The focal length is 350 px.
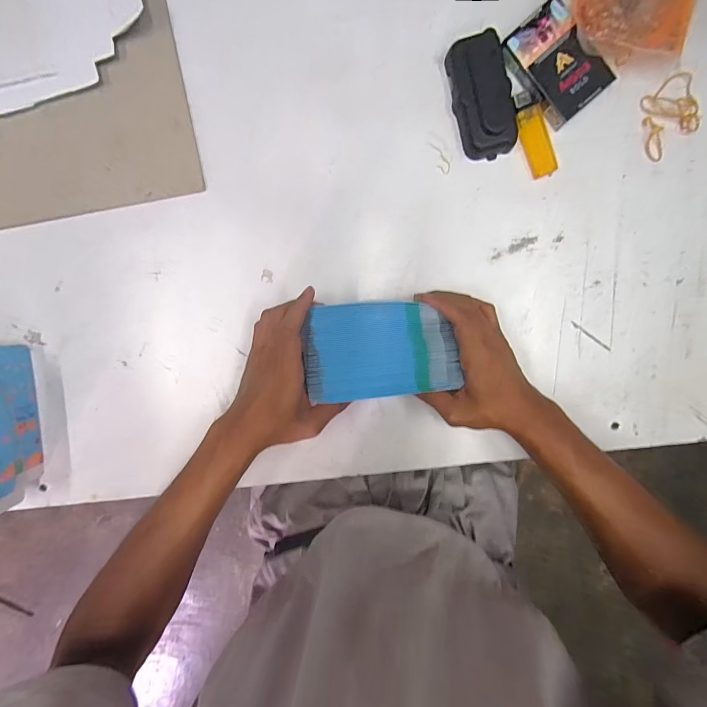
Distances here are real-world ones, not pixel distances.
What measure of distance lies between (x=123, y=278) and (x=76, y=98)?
173 mm

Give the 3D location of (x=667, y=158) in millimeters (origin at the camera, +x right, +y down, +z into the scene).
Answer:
(317, -197, 353)

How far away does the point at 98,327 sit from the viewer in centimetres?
38.1

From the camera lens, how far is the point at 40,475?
401mm

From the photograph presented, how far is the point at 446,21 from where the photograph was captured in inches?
13.34

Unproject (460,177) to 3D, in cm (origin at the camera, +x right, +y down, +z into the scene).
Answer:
(10.9, -18.0, 35.7)

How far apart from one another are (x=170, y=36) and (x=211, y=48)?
40mm

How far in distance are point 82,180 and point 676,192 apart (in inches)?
24.01

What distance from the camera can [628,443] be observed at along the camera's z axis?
1.259ft

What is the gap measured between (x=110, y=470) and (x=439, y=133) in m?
0.52

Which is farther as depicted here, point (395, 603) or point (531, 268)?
point (531, 268)

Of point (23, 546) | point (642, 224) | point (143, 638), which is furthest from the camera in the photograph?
point (23, 546)

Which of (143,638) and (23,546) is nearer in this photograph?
(143,638)

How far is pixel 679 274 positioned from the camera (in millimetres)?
367

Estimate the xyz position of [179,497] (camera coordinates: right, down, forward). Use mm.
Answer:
(-165, 136, 331)

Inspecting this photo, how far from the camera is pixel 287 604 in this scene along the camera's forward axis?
29.3 centimetres

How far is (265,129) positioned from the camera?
1.160 feet

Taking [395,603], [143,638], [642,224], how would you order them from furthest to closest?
[642,224] > [143,638] > [395,603]

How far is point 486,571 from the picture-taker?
1.065 ft

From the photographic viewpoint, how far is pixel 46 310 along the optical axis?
0.38m

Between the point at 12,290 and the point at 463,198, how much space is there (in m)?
0.49

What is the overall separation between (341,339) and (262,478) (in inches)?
7.58

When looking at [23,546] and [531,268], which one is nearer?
[531,268]
